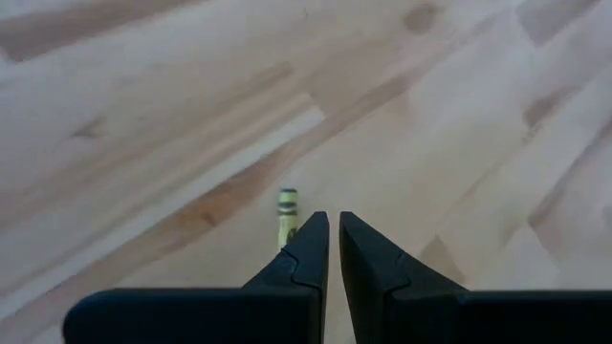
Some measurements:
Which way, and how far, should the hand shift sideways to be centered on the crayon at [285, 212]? 2.2 cm left
